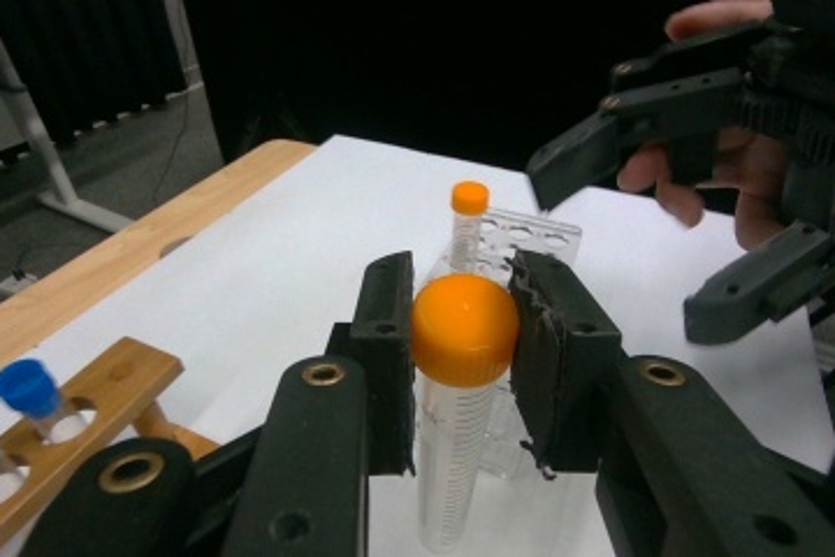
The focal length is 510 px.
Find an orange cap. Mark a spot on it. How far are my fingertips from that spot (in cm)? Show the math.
Where the fingertips would meet: at (457, 312), depth ~ 11.4 cm
Orange cap: at (465, 312), depth ~ 8.5 cm
Ahead = object depth - fingertip depth = 8.5 - 11.4 = -2.9 cm
Right of the fingertips ~ -0.1 cm
Down from the fingertips ~ -0.2 cm
Straight-line distance = sqrt(ahead**2 + right**2 + down**2) = sqrt((-2.9)**2 + (-0.1)**2 + (-0.2)**2) = 2.9 cm
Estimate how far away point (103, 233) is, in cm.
155.6
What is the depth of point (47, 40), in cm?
185.0
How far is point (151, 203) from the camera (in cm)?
170.8
